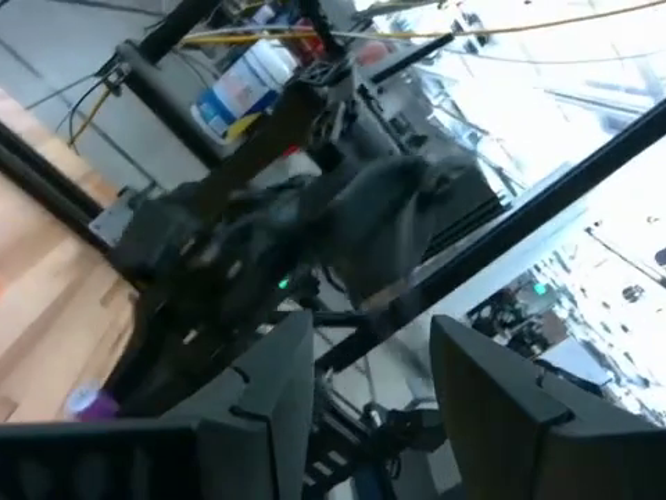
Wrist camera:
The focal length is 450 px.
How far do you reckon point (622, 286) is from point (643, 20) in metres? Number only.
2.28
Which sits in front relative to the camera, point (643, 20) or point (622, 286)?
point (643, 20)
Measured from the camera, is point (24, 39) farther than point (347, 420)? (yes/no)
yes
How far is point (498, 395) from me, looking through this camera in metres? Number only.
0.07
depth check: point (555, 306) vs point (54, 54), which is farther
point (555, 306)
